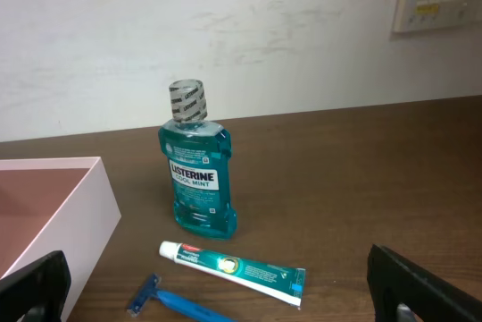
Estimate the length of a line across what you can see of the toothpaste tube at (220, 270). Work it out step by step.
Physical span ~ 12.7 cm
Endpoints: (173, 261), (302, 288)
Apparent span = sqrt((302 - 173)**2 + (288 - 261)**2) = 132 px
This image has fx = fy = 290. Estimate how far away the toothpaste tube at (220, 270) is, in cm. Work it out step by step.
Distance from the camera = focal length * physical span / apparent span = 290 * 12.7 / 132 = 27.9 cm
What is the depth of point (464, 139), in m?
0.45
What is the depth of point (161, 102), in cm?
61.0
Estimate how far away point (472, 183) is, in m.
0.36
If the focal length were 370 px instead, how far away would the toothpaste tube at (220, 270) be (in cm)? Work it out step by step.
Distance from the camera = focal length * physical span / apparent span = 370 * 12.7 / 132 = 35.6 cm
